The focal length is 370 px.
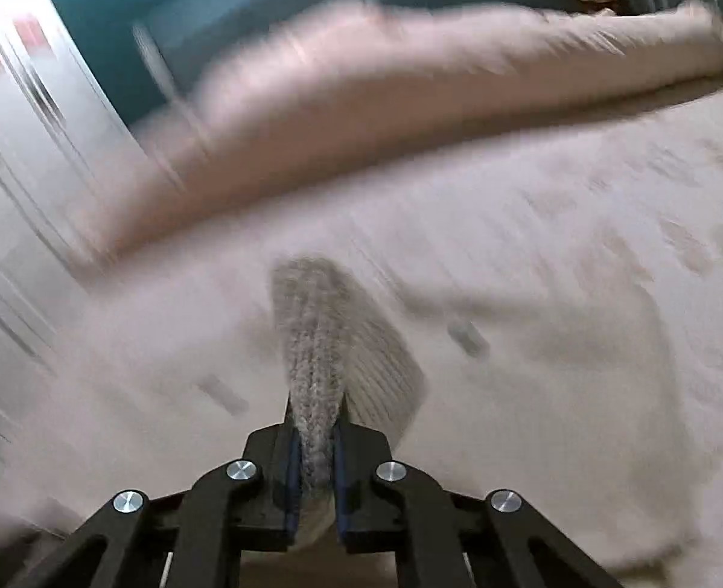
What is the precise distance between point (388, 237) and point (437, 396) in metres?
0.226

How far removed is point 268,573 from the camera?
18.7cm

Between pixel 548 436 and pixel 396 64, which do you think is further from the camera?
pixel 396 64

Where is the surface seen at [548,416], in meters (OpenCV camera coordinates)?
(0.124, 0.078, 0.211)

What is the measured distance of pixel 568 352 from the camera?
24.2cm

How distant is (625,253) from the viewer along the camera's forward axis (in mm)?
281

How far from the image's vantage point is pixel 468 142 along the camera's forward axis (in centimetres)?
54.5

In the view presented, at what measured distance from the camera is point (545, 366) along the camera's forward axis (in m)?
0.242

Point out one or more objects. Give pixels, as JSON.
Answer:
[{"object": "grey knitted cuff", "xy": [315, 357]}]

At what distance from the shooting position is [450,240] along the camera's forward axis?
0.385 metres

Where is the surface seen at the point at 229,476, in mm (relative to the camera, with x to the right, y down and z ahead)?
(-29, 41, 73)

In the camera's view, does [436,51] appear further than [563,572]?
Yes

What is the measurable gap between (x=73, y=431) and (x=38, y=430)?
12.7cm

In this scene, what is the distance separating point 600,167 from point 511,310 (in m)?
0.271

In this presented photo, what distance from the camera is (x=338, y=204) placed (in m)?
0.539

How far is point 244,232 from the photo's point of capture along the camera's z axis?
59.2 centimetres

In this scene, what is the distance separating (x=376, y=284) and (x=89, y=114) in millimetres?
1956

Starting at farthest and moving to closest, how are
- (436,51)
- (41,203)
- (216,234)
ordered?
(41,203)
(216,234)
(436,51)
